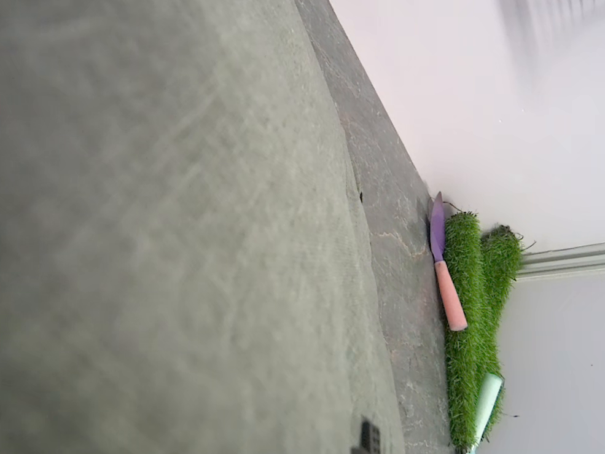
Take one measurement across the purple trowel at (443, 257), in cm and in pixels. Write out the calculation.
Real span ≈ 19.0 cm
Opposite edges: (433, 204), (458, 330)
Span in the image = √((458 − 433)² + (330 − 204)²) = 128 px
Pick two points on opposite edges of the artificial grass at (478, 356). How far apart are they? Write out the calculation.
Real span ≈ 35.1 cm
Opposite edges: (475, 445), (483, 236)
Span in the image = √((483 − 475)² + (445 − 236)²) = 209 px
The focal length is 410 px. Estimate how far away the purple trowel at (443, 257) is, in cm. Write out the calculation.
Distance from the camera = focal length × real span ÷ span in the image = 410 × 19.0 ÷ 128 = 60.9 cm
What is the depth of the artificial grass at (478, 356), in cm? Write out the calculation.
Distance from the camera = focal length × real span ÷ span in the image = 410 × 35.1 ÷ 209 = 68.9 cm
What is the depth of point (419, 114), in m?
0.601
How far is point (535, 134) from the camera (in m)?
0.598
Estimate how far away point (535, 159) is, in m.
0.632
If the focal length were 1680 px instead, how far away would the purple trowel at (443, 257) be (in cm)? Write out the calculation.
Distance from the camera = focal length × real span ÷ span in the image = 1680 × 19.0 ÷ 128 = 249.4 cm
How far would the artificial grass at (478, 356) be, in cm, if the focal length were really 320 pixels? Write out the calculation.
Distance from the camera = focal length × real span ÷ span in the image = 320 × 35.1 ÷ 209 = 53.7 cm
